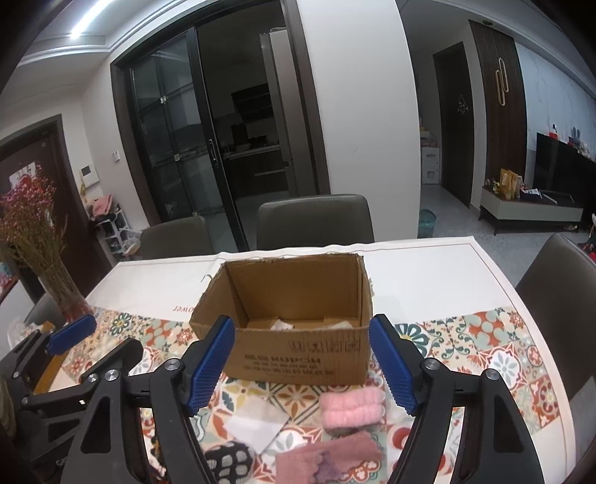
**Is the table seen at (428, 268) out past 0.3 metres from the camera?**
Yes

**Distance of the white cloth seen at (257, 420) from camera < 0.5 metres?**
Yes

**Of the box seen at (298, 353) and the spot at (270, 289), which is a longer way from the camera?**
My answer is the spot at (270, 289).

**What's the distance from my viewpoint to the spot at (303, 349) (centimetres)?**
I'd estimate 25.4 centimetres.

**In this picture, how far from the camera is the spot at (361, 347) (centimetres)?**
The camera is 24.1 centimetres from the spot at (361, 347).

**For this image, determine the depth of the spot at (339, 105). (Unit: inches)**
Roughly 42.7 inches from the viewpoint.

